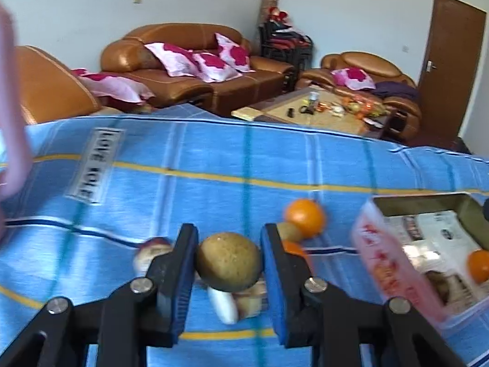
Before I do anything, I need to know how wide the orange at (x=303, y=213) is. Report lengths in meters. 0.040 m
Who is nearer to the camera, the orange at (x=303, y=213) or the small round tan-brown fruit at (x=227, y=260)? the small round tan-brown fruit
